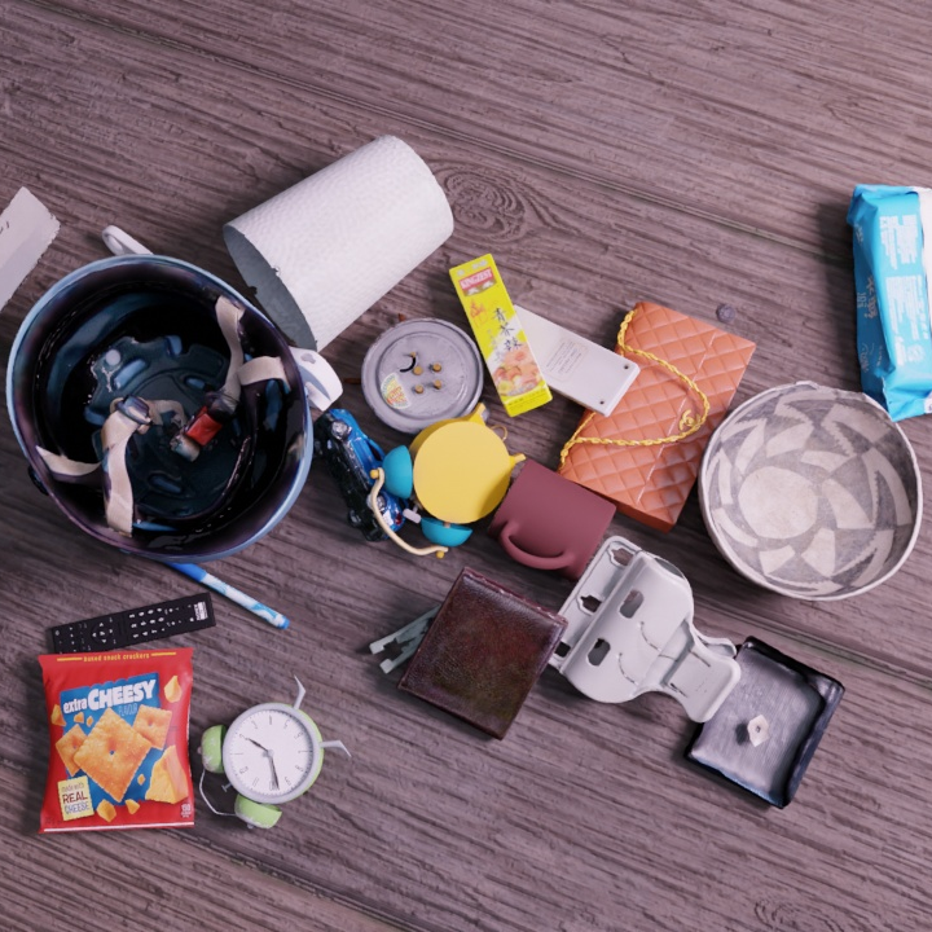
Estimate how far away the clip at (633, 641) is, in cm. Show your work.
Edge pixels: (570, 592), (729, 693)
Actual span parallel to the image plane: about 15.1 cm
Apparent span = sqrt((729 - 570)^2 + (693 - 592)^2) = 188 px
Focal length: about 1190 px
Depth = focal length * actual span / apparent span = 1190 * 15.1 / 188 = 95.6 cm
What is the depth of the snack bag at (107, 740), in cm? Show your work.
Edge pixels: (116, 650), (116, 829)
Actual span parallel to the image plane: about 14.9 cm
Apparent span = 829 - 650 = 179 px
Depth = focal length * actual span / apparent span = 1190 * 14.9 / 179 = 99.1 cm
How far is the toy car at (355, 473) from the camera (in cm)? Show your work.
Edge pixels: (324, 413), (386, 537)
Actual span parallel to the image plane: about 11.9 cm
Apparent span = sqrt((386 - 324)^2 + (537 - 413)^2) = 139 px
Depth = focal length * actual span / apparent span = 1190 * 11.9 / 139 = 101.9 cm
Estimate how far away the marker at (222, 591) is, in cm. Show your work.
Edge pixels: (172, 562), (288, 628)
Actual span parallel to the image plane: about 11.4 cm
Apparent span = sqrt((288 - 172)^2 + (628 - 562)^2) = 133 px
Depth = focal length * actual span / apparent span = 1190 * 11.4 / 133 = 102.0 cm
